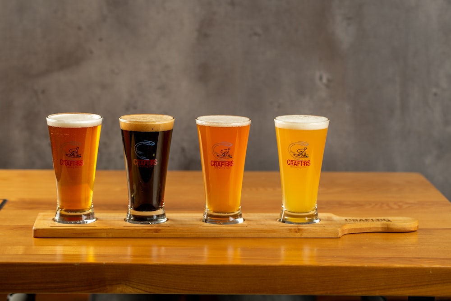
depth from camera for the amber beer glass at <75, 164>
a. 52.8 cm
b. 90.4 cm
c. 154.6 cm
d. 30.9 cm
b. 90.4 cm
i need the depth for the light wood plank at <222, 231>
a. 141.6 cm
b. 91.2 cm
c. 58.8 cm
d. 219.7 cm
b. 91.2 cm
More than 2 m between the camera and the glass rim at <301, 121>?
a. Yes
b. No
b. No
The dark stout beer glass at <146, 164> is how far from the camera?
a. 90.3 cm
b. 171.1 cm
a. 90.3 cm
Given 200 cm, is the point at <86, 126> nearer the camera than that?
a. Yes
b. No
a. Yes
